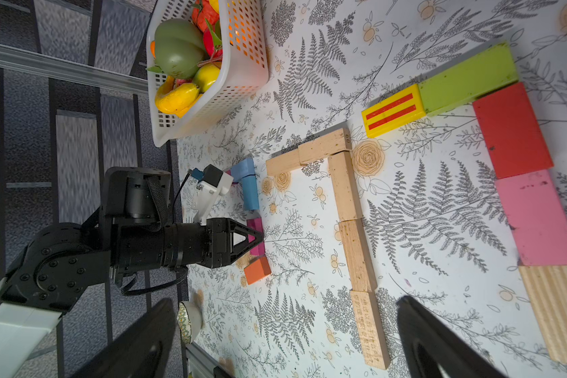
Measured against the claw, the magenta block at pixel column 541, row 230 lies right.
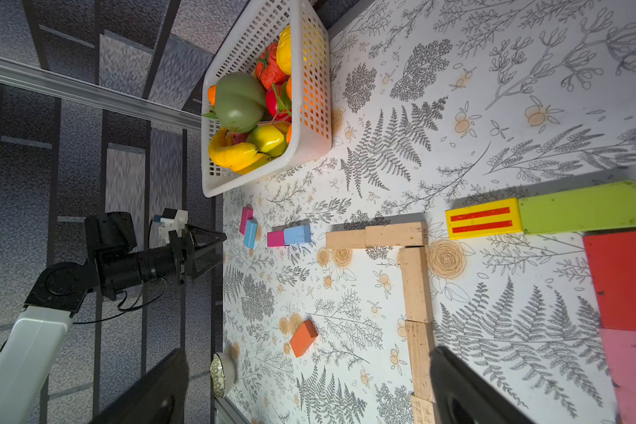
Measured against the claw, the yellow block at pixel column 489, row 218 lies right.
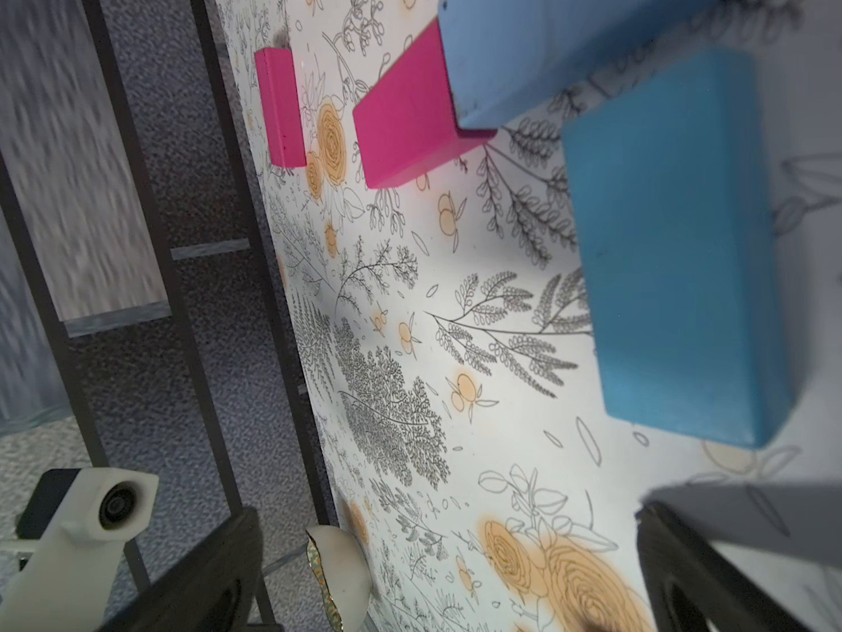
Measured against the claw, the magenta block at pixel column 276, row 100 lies left.
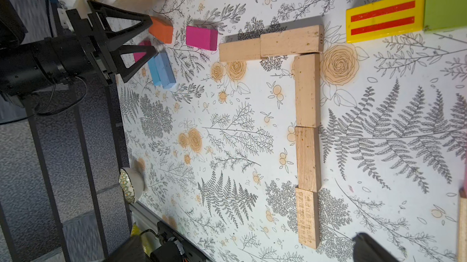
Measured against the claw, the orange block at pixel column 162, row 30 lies left.
